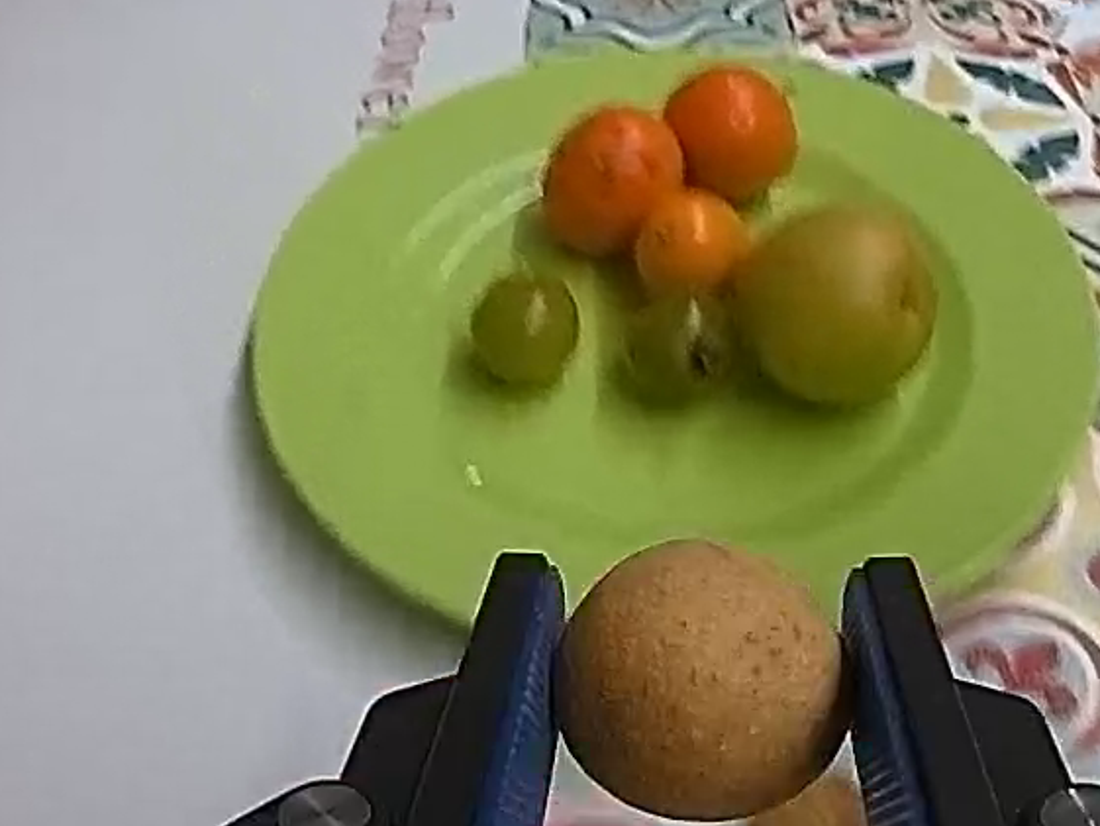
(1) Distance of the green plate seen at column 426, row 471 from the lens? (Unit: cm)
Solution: Roughly 27.9 cm from the viewpoint.
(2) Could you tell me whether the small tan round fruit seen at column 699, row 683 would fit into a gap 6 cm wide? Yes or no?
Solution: Yes
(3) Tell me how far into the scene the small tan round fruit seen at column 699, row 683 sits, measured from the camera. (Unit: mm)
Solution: Approximately 104 mm.
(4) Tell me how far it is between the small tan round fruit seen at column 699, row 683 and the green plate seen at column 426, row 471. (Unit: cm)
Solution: Around 18.8 cm.
